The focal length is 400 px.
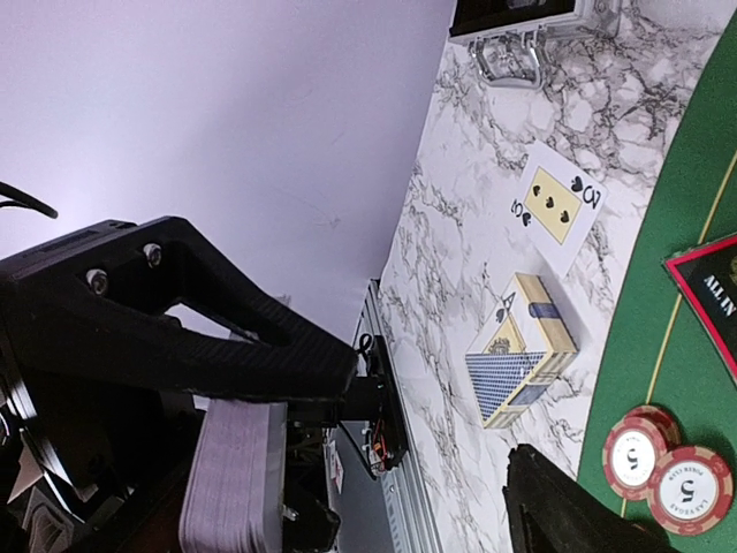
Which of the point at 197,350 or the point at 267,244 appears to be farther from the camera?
the point at 267,244

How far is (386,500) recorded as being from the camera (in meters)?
0.470

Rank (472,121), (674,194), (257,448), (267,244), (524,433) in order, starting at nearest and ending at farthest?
(257,448)
(674,194)
(524,433)
(472,121)
(267,244)

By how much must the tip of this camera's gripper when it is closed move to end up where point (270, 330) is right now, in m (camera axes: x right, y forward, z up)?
(-0.023, 0.001, 0.038)

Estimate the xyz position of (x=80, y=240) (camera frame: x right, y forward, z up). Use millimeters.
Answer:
(-80, 94, 10)

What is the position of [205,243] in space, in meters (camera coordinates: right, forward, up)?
(-0.046, 0.113, 0.009)

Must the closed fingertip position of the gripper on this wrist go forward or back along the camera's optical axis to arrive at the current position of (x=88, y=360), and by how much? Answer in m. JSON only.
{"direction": "back", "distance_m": 0.024}

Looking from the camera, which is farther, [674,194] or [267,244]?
[267,244]

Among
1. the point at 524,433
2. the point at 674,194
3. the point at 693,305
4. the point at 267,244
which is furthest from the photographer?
the point at 267,244

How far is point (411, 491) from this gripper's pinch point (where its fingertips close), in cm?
37.5

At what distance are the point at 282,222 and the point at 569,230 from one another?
455mm

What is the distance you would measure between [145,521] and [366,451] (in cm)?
55.8

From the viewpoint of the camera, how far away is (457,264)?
14.53 inches

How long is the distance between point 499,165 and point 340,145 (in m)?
0.281

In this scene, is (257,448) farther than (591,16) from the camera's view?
No

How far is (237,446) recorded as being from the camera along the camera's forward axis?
0.207 ft

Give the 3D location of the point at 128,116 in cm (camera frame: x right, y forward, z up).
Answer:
(-32.0, 45.8, 21.7)

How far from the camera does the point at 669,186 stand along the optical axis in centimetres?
14.4

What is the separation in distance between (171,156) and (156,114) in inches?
2.56

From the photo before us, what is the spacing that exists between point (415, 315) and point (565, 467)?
0.286 m

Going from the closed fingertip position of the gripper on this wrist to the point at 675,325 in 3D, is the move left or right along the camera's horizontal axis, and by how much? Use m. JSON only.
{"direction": "right", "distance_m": 0.139}

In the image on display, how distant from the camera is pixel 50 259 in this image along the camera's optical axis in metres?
0.077

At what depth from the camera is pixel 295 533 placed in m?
0.108

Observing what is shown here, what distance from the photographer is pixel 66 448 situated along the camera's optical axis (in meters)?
0.084

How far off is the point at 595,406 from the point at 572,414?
21 mm

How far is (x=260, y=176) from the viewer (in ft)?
1.795

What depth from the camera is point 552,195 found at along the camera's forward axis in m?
0.238
